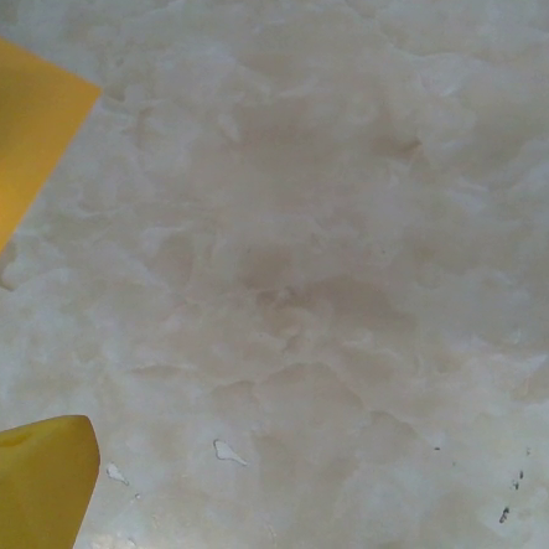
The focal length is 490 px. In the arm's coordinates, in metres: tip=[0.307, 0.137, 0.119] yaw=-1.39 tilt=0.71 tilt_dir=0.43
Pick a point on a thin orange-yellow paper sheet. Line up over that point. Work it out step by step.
Thin orange-yellow paper sheet: pixel (13, 109)
Where the gripper would land: (389, 404)
Error right in the image ≈ -0.200 m
Error up in the image ≈ 0.151 m
Image right, in the arm's axes = (cos(yaw), sin(yaw)) = (cos(-1.39), sin(-1.39)) = (0.180, -0.984)
Image up, in the arm's axes = (-sin(yaw), cos(yaw)) = (0.984, 0.180)
Move = error right * image right + error up * image up = -0.200 * (0.180, -0.984) + 0.151 * (0.984, 0.180) = (0.113, 0.224) m
Goal = tip + move = (0.307, 0.137) + (0.113, 0.224) = (0.420, 0.361) m
Length of the move = sqrt(0.113^2 + 0.224^2) = 0.251 m
Lined up to begin with (within 0.02 m)? 0.251 >= 0.02, so no
